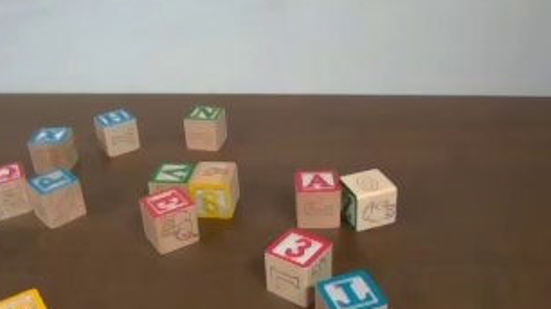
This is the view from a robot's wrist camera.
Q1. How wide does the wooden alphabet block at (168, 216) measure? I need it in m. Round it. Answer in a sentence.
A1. I'd estimate 0.04 m.

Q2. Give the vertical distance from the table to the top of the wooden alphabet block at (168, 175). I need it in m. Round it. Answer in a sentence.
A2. Its top is 0.03 m up.

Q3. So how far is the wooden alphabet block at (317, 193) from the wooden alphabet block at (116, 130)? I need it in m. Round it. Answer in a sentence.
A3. I'd say 0.21 m.

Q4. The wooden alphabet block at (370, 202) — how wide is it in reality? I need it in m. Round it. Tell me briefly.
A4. Roughly 0.04 m.

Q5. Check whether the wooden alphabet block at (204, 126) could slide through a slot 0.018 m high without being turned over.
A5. No.

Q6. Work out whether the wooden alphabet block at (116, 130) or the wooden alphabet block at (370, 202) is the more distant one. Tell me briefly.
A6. Looks like the wooden alphabet block at (116, 130).

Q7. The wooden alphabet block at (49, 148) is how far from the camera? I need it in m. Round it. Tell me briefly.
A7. Depth: 0.49 m.

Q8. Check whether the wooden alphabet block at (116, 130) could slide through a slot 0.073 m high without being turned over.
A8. Yes.

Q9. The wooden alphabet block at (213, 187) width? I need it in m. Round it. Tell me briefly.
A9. Close to 0.03 m.

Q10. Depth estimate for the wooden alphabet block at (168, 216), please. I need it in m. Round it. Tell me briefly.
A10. Depth: 0.39 m.

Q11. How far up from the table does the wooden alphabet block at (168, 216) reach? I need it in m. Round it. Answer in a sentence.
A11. Its top is 0.03 m up.

